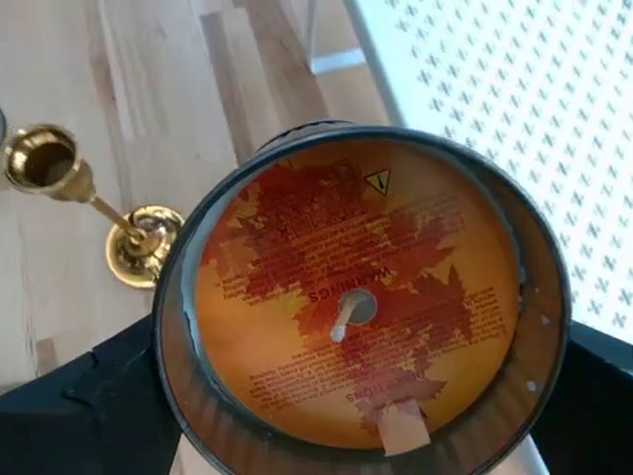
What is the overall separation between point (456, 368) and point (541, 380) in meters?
0.02

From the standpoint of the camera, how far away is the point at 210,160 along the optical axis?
360 millimetres

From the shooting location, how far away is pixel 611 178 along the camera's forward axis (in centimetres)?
20.2

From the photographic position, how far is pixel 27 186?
182mm

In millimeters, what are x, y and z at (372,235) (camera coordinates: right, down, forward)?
(11, 0, 85)

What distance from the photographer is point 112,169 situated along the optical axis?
13.87 inches

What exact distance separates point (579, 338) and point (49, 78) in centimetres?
43.7

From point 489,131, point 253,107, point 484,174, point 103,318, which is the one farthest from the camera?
point 253,107

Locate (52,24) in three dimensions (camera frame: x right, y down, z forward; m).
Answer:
(-0.242, -0.194, 0.386)

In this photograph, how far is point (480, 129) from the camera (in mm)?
205

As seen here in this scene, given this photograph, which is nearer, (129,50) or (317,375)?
(317,375)

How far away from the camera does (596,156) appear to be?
0.20 m

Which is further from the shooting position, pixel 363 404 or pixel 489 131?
pixel 489 131

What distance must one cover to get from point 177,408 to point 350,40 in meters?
0.39

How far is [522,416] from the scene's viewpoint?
0.08m

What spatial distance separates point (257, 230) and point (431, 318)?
40 mm

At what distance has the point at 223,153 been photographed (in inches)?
14.25

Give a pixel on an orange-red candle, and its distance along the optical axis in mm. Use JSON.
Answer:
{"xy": [361, 304], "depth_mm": 88}
